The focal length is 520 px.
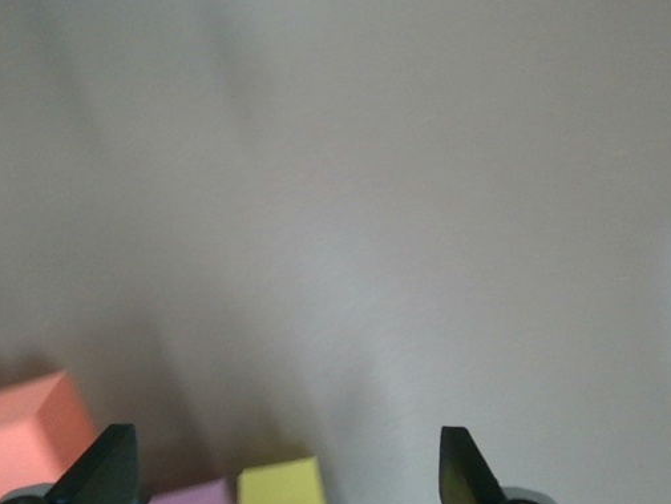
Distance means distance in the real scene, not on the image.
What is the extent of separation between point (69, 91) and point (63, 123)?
0.066 ft

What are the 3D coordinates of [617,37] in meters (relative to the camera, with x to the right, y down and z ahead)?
(0.194, -0.147, 0.361)

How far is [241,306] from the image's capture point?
1.197 ft

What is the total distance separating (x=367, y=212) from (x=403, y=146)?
0.051m

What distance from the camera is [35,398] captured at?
33.0 centimetres

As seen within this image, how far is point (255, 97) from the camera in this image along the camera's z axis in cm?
33.0

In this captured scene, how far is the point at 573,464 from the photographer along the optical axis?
45.1cm

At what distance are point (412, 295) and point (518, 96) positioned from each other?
0.519 feet

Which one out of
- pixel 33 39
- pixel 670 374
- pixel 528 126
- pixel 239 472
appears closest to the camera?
pixel 33 39

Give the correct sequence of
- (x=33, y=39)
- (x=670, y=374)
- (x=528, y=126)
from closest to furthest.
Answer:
1. (x=33, y=39)
2. (x=528, y=126)
3. (x=670, y=374)

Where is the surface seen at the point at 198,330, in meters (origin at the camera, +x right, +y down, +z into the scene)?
(-0.098, 0.056, 0.364)

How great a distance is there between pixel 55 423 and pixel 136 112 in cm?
20.9

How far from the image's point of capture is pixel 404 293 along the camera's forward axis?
0.383 meters

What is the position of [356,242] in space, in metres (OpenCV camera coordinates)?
(0.015, -0.006, 0.367)

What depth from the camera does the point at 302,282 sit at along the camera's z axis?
36.7cm

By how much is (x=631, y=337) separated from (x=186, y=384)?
35.8 centimetres

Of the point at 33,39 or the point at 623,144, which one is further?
the point at 623,144

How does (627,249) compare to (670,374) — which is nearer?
(627,249)

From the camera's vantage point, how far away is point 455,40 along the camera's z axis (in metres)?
0.343

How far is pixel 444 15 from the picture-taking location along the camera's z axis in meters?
0.338

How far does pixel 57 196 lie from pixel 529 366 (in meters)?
0.371

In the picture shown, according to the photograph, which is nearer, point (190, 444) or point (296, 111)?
point (296, 111)

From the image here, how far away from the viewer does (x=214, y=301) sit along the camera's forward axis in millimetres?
360
